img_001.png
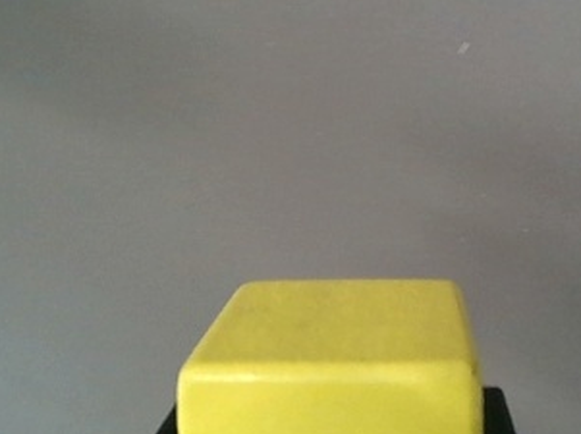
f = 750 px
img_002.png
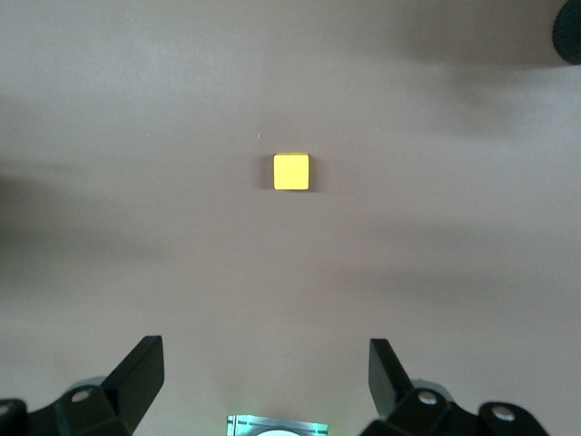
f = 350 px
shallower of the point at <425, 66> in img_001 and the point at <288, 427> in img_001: point at <288, 427> in img_001
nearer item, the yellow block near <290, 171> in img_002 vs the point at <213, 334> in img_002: yellow block near <290, 171> in img_002
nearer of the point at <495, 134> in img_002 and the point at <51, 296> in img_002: point at <495, 134> in img_002
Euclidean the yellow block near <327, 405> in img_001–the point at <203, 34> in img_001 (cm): 29
